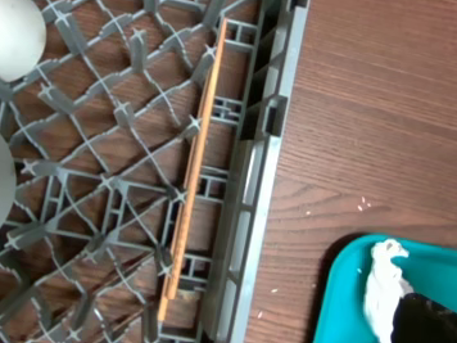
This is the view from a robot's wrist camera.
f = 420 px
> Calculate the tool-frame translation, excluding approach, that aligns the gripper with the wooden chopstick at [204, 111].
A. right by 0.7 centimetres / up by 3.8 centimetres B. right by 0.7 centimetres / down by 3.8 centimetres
B
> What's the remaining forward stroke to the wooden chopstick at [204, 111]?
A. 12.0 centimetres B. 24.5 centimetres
B
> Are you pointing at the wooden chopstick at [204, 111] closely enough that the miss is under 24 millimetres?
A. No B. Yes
A
